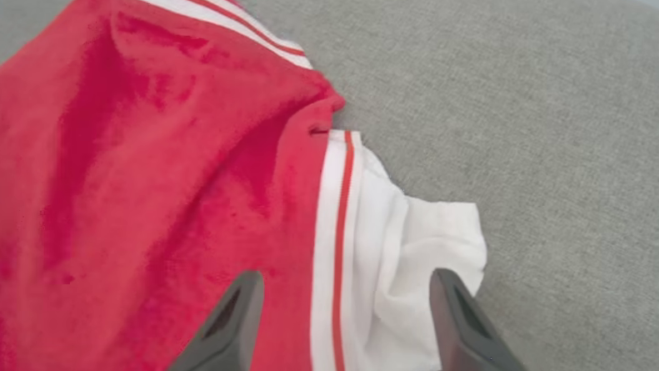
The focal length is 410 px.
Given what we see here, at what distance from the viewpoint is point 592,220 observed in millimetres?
205

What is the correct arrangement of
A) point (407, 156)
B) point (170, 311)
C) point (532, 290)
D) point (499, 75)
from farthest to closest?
point (499, 75), point (407, 156), point (532, 290), point (170, 311)

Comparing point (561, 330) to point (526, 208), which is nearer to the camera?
point (561, 330)

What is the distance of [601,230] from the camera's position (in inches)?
7.95

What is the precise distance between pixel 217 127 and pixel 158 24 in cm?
5.8

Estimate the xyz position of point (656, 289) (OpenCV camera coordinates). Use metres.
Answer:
(0.158, 0.049, 0.186)

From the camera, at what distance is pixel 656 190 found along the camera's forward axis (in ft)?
0.692

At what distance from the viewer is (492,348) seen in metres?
0.076

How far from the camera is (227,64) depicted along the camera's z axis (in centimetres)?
20.3

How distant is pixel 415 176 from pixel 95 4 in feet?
0.599

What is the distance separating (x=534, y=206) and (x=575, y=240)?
0.085 ft

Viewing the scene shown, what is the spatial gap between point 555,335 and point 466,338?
5.23 inches

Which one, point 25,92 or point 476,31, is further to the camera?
point 476,31

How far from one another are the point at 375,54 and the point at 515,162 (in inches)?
4.26

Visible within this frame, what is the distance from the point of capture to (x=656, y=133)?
0.228 m

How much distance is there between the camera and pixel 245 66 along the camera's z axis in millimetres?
205

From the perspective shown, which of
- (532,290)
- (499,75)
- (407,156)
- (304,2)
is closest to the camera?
(532,290)

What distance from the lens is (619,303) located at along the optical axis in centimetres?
18.5

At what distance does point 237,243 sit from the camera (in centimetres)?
18.0

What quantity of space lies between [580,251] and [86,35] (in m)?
0.261

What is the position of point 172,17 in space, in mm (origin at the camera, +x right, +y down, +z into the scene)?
(-72, -77, 202)

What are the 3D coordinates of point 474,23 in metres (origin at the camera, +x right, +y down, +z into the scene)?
(0.094, -0.103, 0.278)

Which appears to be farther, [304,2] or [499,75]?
[304,2]
